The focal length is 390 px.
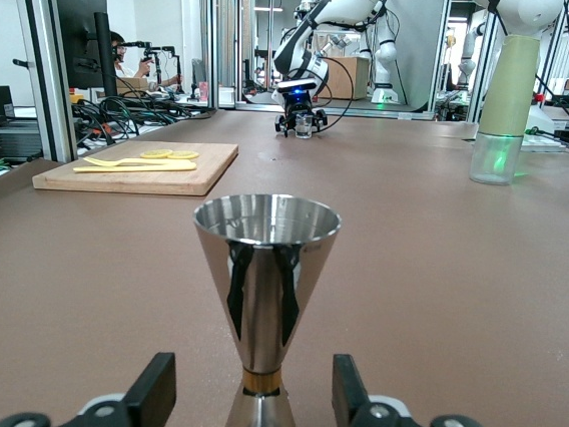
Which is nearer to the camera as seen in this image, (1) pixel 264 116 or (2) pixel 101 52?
(2) pixel 101 52

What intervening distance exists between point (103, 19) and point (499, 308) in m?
1.415

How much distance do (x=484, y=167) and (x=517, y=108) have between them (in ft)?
0.345

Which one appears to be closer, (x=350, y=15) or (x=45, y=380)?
(x=45, y=380)

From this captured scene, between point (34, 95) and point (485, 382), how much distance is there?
704 millimetres

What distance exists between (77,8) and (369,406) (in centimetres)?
138.9

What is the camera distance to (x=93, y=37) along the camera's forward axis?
126.2 centimetres

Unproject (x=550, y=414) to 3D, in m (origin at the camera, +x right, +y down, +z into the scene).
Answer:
(0.137, 0.103, 0.197)

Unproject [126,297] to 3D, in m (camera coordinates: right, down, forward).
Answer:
(-0.116, 0.062, 0.282)

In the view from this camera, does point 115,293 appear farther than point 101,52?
No

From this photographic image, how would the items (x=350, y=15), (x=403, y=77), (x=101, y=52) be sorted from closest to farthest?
(x=350, y=15) < (x=101, y=52) < (x=403, y=77)

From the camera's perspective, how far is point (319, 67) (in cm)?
113.6

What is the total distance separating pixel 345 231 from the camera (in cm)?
42.9

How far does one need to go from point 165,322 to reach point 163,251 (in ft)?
0.378

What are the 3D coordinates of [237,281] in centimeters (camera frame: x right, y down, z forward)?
(-1.3, 1.9, 10.9)

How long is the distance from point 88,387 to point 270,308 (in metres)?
0.146

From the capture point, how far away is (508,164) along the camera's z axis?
25.68 inches

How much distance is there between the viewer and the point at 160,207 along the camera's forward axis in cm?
47.5

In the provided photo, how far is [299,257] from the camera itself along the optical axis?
0.348 feet

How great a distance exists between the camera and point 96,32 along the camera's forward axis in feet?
4.137

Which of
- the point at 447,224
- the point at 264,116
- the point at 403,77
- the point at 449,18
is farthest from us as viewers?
the point at 403,77

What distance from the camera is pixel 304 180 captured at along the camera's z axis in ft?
2.071

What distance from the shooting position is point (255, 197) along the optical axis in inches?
5.60
